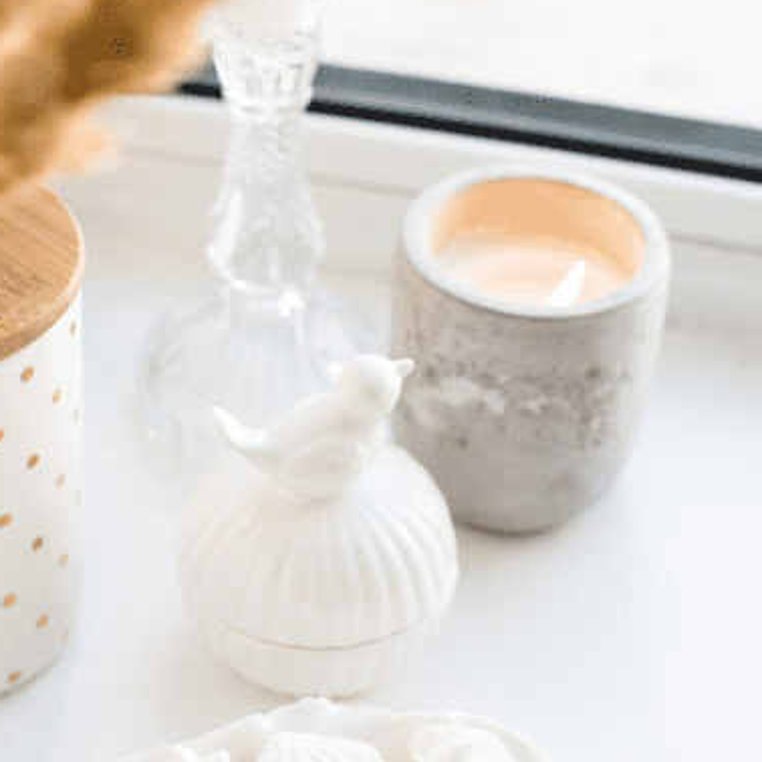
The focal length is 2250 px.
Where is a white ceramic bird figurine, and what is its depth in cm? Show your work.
Location: (323, 432)
Endpoints: (259, 468), (412, 367)
Size in the image = √((412 - 259)² + (468 - 367)²) = 183 px
Real size ≈ 5.2 cm
Depth = focal length × real size / size in the image = 2250 × 5.2 / 183 = 63.9 cm
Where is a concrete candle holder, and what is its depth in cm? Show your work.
Location: (525, 337)
Endpoints: (509, 531), (541, 172)
Size in the image = √((541 - 509)² + (531 - 172)²) = 360 px
Real size ≈ 11.5 cm
Depth = focal length × real size / size in the image = 2250 × 11.5 / 360 = 71.9 cm
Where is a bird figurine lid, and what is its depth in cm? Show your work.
Location: (321, 525)
Endpoints: (232, 629), (410, 363)
Size in the image = √((410 - 232)² + (629 - 363)²) = 320 px
Real size ≈ 9.4 cm
Depth = focal length × real size / size in the image = 2250 × 9.4 / 320 = 66.1 cm
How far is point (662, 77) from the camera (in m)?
0.925
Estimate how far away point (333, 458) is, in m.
0.640
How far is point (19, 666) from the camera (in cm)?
70.4
